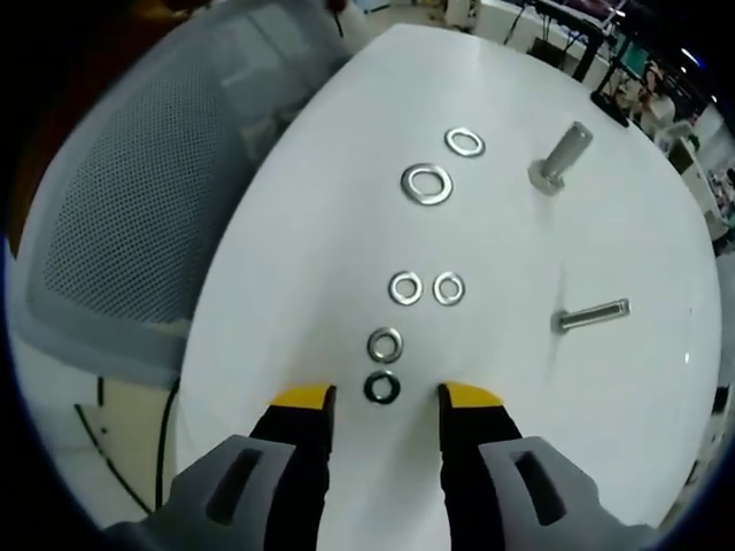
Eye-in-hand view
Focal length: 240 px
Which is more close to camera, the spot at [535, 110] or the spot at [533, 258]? the spot at [533, 258]
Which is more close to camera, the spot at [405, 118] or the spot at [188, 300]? the spot at [188, 300]
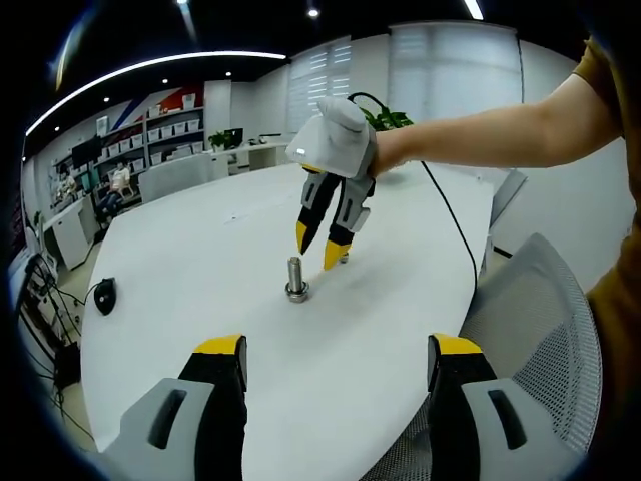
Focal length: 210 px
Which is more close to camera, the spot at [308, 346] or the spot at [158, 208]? the spot at [308, 346]
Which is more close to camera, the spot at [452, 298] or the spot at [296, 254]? the spot at [452, 298]
